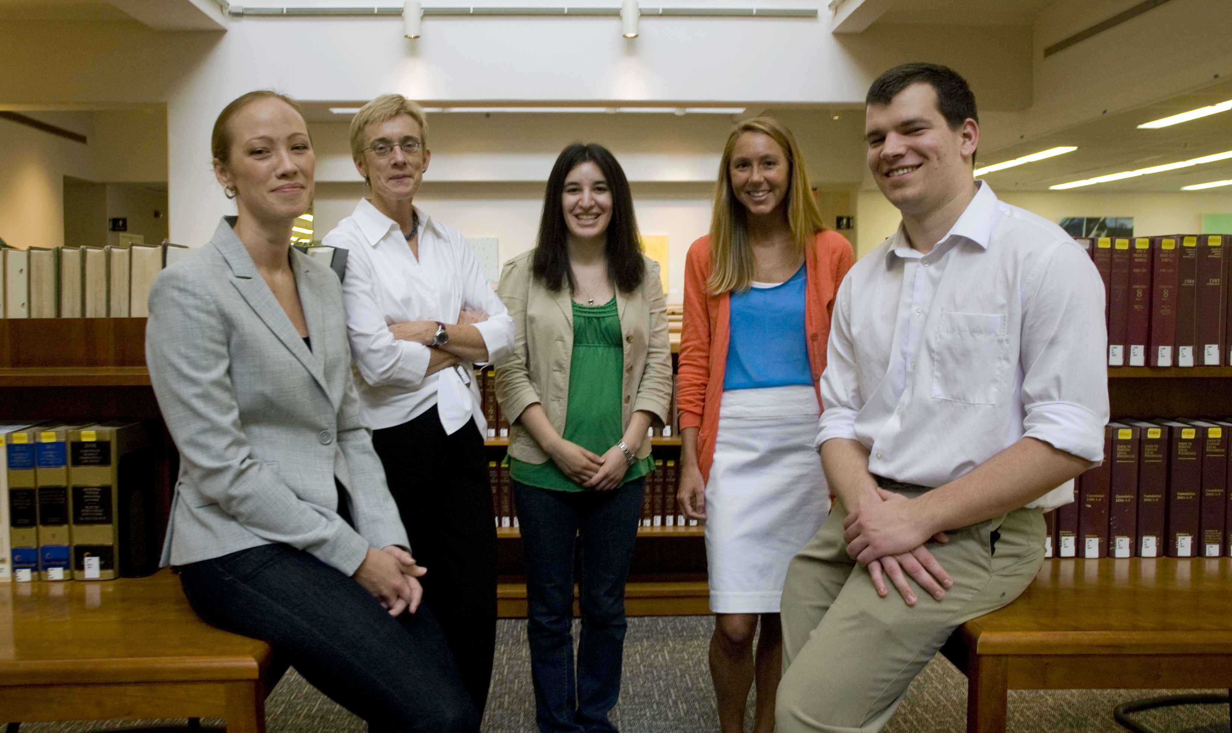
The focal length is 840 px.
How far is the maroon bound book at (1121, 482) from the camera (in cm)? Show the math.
Opposite edges: (1123, 423), (1122, 557)
Real size ≈ 33.9 cm
Size in the image = sqrt((1123 - 1122)^2 + (557 - 423)^2) = 134 px
Distance from the camera = focal length * real size / size in the image = 840 * 33.9 / 134 = 212.5 cm
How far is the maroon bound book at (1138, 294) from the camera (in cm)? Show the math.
Opposite edges: (1141, 237), (1136, 367)
Real size ≈ 33.1 cm
Size in the image = sqrt((1141 - 1136)^2 + (367 - 237)^2) = 130 px
Distance from the camera = focal length * real size / size in the image = 840 * 33.1 / 130 = 213.9 cm
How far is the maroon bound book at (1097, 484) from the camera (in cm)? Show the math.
Opposite edges: (1104, 427), (1100, 556)
Real size ≈ 33.0 cm
Size in the image = sqrt((1104 - 1100)^2 + (556 - 427)^2) = 129 px
Distance from the camera = focal length * real size / size in the image = 840 * 33.0 / 129 = 214.9 cm
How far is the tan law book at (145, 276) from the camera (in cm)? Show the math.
Opposite edges: (145, 244), (145, 317)
Real size ≈ 17.7 cm
Size in the image = 317 - 244 = 73 px
Distance from the camera = focal length * real size / size in the image = 840 * 17.7 / 73 = 203.7 cm
